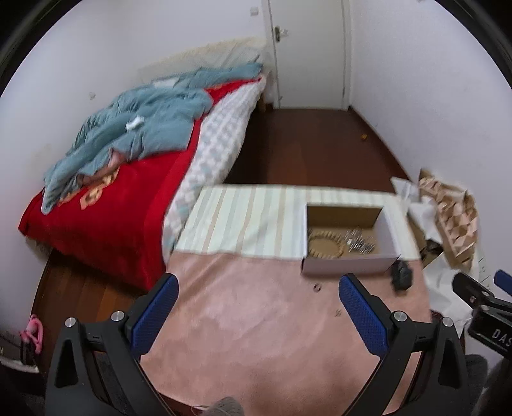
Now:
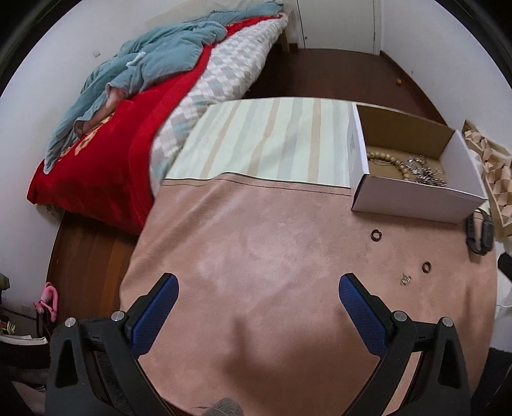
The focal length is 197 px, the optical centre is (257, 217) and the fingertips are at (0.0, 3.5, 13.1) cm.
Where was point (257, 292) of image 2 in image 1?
[245, 325]
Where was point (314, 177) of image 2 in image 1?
[278, 252]
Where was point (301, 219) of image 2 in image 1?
[270, 280]
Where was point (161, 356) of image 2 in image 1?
[181, 371]
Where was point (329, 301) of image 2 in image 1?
[289, 329]
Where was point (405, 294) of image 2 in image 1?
[339, 322]
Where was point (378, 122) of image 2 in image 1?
[322, 212]
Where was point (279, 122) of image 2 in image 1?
[255, 211]
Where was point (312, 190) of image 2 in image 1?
[276, 261]
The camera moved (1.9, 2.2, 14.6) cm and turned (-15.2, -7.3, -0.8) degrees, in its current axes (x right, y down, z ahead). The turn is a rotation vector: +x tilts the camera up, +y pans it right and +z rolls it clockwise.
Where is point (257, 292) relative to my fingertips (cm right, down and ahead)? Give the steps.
Same point in image 1: (245, 325)
Lens distortion: too large to triangulate
Depth: about 19.5 cm
Right of the camera: about 0.0 cm
Down from the camera: about 7.9 cm
From the fingertips = (right, down, depth) - fingertips = (0.0, 7.9, 19.5) - (0.0, 3.5, 13.1) = (0.0, 4.4, 6.4) cm
Between the fingers? no
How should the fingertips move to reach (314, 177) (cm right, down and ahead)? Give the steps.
Same point in image 1: (278, 252)
Lens distortion: too large to triangulate
Depth: about 24.2 cm
Right of the camera: about 7.4 cm
Down from the camera: about -5.2 cm
From the fingertips = (right, down, depth) - fingertips = (7.4, -5.2, 24.2) - (0.0, 3.5, 13.1) = (7.4, -8.7, 11.1) cm
Between the fingers? no
